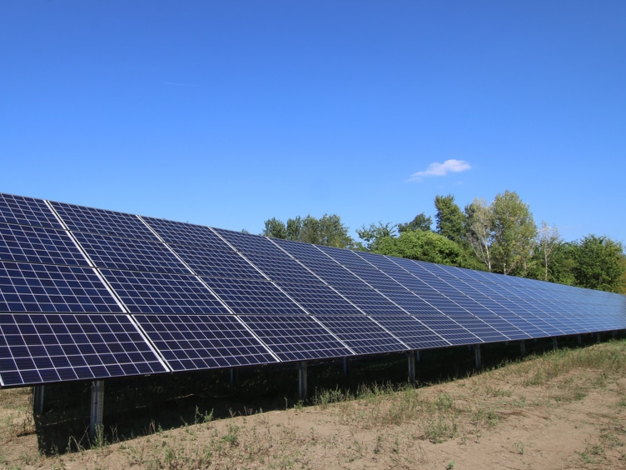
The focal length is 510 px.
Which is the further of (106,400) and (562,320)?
(562,320)

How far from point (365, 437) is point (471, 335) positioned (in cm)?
943

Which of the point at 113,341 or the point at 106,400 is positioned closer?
the point at 113,341

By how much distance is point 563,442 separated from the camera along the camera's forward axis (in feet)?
39.3

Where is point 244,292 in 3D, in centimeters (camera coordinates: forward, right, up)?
(1599, -218, -183)

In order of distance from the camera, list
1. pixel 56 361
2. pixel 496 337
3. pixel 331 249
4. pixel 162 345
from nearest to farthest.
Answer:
pixel 56 361 → pixel 162 345 → pixel 496 337 → pixel 331 249

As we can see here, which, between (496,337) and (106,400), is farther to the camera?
(496,337)

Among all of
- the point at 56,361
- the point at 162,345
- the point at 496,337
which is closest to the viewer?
the point at 56,361

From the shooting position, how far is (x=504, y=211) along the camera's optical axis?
244 feet

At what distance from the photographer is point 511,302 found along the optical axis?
100ft

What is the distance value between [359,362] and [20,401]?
15.2 m

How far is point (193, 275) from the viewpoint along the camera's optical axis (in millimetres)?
15863

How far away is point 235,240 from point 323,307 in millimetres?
5780

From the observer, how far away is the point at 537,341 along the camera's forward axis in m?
33.7

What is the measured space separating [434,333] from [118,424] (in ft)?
36.7

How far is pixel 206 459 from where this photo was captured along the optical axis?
32.1 feet

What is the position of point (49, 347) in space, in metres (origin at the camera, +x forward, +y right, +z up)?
(9.57, -5.06, -2.16)

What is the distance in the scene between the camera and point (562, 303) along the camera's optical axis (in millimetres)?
36772

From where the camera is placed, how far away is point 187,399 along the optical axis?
14730 mm

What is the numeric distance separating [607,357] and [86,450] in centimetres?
2480

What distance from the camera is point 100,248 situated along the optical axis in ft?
48.8

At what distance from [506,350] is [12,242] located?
87.7ft

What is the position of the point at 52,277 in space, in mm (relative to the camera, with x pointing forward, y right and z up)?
(12162, -6367, -1035)
